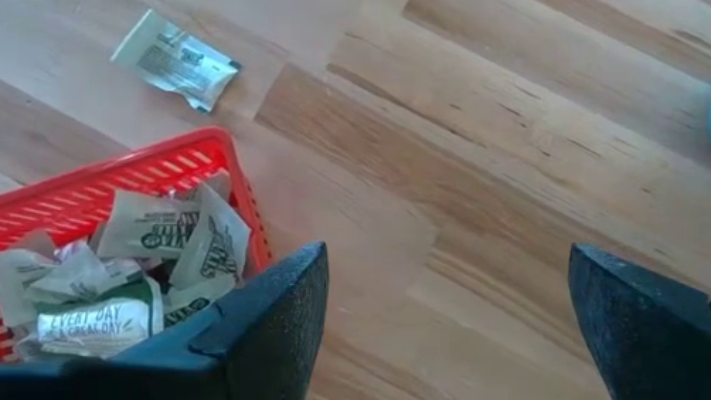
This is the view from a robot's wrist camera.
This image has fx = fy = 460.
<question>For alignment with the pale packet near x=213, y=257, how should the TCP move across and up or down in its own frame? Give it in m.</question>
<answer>left 0.10 meters, then down 0.05 meters</answer>
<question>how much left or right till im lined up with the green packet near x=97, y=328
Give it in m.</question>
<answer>left 0.15 meters</answer>
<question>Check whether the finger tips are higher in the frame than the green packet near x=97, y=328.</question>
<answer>yes</answer>
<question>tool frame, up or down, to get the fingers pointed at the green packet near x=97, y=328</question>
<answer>down</answer>
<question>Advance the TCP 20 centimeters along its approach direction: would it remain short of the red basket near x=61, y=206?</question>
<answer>no</answer>
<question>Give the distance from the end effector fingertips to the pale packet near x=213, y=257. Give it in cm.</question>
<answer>15 centimeters</answer>
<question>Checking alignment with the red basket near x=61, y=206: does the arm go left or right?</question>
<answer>left</answer>
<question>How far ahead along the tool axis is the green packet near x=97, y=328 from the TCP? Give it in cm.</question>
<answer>6 centimeters</answer>
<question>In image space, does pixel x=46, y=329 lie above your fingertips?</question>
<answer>no</answer>
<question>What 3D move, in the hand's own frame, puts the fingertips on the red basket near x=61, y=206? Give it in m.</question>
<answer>left 0.17 meters, then down 0.03 meters, then forward 0.10 meters</answer>
